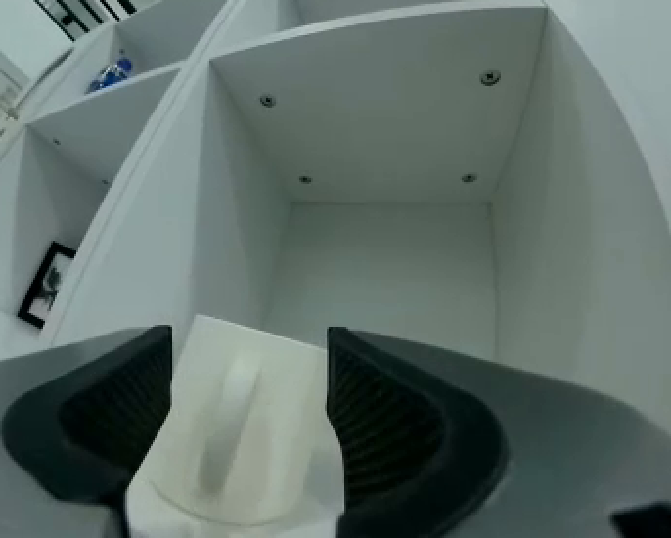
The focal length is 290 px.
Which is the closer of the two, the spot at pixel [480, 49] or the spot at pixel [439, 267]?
the spot at pixel [480, 49]
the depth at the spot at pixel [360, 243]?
37.0 cm
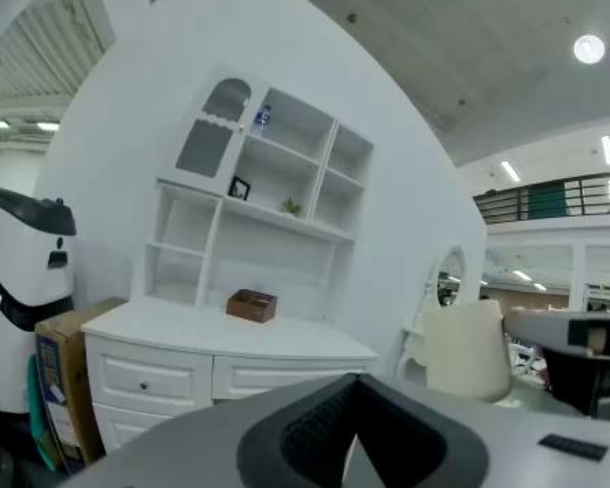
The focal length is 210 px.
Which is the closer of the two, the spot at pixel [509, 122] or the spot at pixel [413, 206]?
the spot at pixel [413, 206]
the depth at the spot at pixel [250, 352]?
56.5 cm
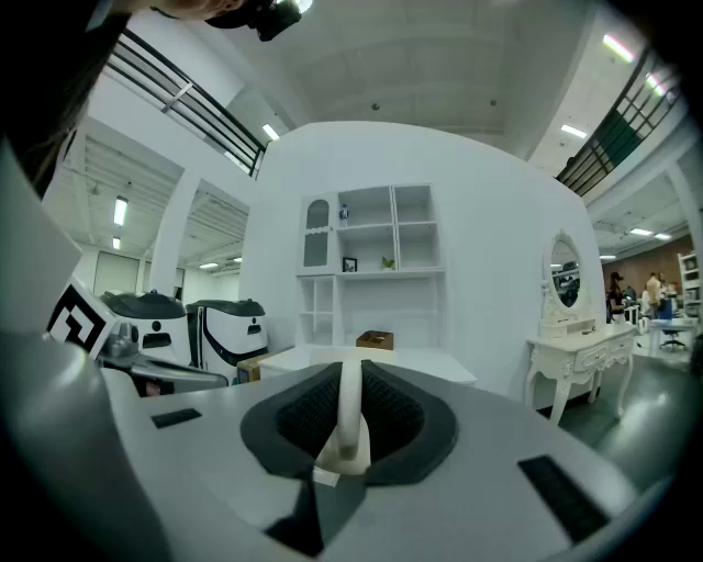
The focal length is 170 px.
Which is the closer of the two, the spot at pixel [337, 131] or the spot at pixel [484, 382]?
the spot at pixel [484, 382]
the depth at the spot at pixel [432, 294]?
115.0 cm
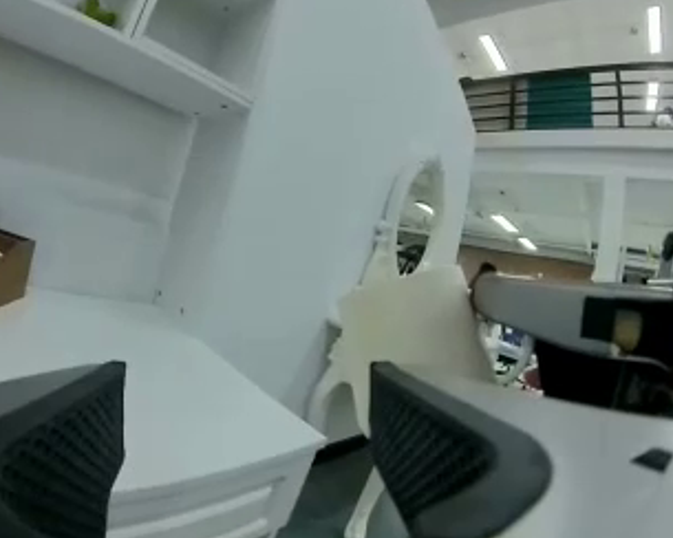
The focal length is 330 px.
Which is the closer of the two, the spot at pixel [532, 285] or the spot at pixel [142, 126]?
the spot at pixel [532, 285]
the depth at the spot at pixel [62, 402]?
5.4 cm
